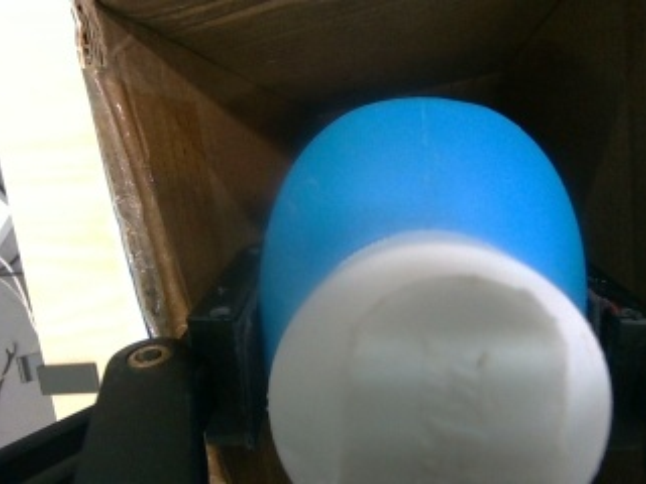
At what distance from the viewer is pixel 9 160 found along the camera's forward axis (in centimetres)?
30.3

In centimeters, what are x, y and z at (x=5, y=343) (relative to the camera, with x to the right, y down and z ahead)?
(-80.1, 25.9, 117.7)

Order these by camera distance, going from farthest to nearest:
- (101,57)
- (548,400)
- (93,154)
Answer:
(93,154), (101,57), (548,400)

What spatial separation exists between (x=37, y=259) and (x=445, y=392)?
1.073 ft

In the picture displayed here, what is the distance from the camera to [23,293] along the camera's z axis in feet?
3.739

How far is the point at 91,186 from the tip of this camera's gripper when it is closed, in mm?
246

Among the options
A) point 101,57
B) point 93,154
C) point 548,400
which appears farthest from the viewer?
point 93,154

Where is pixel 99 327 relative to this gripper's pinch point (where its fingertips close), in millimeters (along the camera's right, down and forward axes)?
(-168, 50, 194)

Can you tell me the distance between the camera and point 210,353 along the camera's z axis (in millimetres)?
75

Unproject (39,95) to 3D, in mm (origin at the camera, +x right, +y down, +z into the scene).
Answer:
(-177, -92, 290)

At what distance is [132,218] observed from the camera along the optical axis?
0.268 ft

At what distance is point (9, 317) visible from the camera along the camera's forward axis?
1.161 m

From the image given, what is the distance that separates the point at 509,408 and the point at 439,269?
2.0cm

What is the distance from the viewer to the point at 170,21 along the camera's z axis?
8.7cm

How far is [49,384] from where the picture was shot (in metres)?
0.322

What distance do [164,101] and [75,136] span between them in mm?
234

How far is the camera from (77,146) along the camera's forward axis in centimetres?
28.8

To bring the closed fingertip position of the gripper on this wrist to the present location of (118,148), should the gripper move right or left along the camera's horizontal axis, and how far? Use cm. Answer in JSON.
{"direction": "left", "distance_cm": 5.5}

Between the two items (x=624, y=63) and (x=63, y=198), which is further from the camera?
(x=63, y=198)

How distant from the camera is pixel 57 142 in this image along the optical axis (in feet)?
0.956

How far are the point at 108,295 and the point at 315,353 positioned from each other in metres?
0.279

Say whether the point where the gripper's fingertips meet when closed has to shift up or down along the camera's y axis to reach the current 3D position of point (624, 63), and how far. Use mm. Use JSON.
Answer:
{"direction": "up", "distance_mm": 46}

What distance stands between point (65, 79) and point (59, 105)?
0.017 meters

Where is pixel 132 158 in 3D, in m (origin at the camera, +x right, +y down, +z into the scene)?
(-0.034, -0.015, 0.081)

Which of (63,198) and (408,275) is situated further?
(63,198)

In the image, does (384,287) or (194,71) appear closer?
(384,287)
